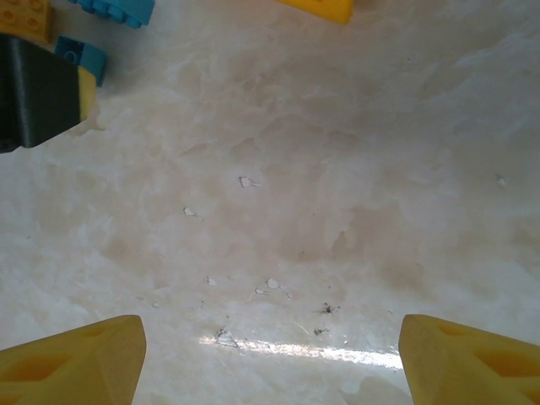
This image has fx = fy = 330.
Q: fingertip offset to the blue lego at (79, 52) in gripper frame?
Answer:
Left: 15.0 cm, up: 6.9 cm and forward: 21.7 cm
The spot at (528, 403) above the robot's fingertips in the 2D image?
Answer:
No
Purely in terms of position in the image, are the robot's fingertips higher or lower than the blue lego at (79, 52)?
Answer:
Lower
